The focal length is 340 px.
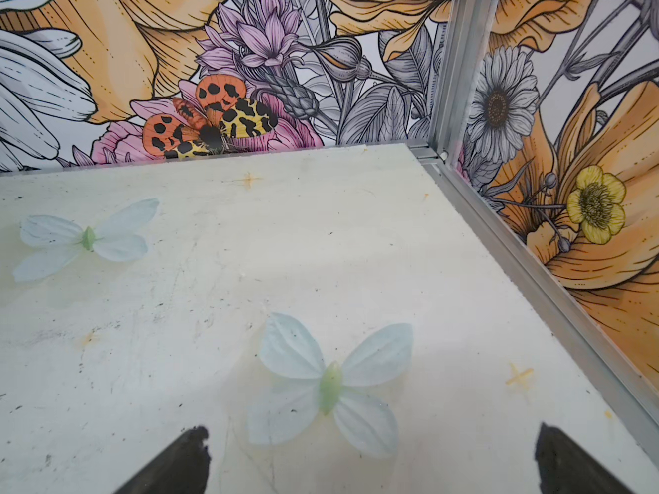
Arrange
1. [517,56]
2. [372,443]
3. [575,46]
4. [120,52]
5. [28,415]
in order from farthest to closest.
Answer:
[120,52]
[517,56]
[575,46]
[28,415]
[372,443]

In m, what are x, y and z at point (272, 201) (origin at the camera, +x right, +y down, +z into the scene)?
(-0.055, -0.042, 0.350)

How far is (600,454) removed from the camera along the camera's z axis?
17.0cm

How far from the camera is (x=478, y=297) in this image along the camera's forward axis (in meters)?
0.25

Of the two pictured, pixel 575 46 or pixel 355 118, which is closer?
pixel 575 46

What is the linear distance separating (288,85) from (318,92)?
3.6 centimetres

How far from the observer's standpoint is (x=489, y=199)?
1.392 ft

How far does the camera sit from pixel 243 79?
1.328 ft

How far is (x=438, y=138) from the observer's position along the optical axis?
1.561 feet

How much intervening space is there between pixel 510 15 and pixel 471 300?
11.93 inches

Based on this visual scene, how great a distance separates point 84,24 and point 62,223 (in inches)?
6.96

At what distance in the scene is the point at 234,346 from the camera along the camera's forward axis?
231 millimetres

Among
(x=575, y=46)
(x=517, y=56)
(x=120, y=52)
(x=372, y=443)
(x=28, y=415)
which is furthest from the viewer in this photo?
(x=120, y=52)

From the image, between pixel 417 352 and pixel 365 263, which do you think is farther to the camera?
pixel 365 263

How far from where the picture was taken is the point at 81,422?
0.658 feet

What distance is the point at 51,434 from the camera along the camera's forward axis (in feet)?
0.65

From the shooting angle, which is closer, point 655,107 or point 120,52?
point 655,107

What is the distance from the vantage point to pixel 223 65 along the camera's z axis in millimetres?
393

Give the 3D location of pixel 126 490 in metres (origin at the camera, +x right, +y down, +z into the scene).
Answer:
(-0.041, 0.046, 0.072)

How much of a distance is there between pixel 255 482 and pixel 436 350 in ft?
0.42

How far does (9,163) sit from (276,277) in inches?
13.80

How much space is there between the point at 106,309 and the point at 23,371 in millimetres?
51

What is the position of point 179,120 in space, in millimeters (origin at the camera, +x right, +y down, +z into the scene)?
(-171, -137, 420)
